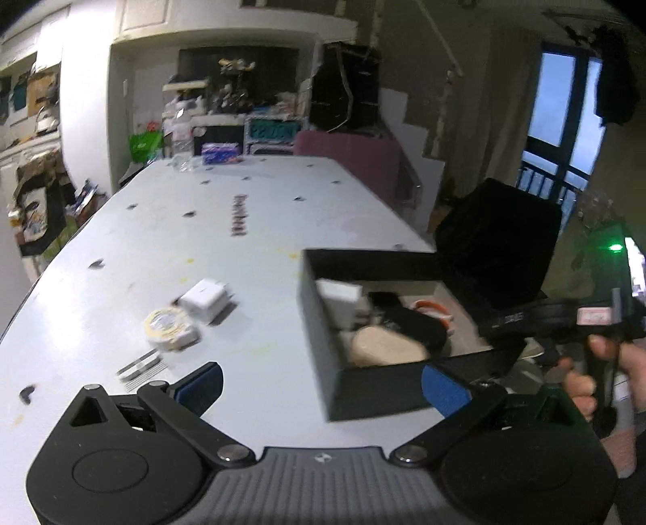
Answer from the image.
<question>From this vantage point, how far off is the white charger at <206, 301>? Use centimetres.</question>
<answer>29.9 centimetres, roughly.</answer>
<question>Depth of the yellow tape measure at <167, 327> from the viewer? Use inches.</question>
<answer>Roughly 10.8 inches from the viewpoint.</answer>
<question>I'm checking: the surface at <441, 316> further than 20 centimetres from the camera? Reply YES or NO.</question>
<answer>YES</answer>
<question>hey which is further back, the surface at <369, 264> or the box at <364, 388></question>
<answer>My answer is the surface at <369, 264>.</answer>
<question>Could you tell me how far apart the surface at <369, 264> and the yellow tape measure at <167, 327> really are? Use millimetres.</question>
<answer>My estimate is 239 millimetres.</answer>
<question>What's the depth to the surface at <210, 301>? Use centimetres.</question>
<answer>30.3 centimetres, roughly.</answer>
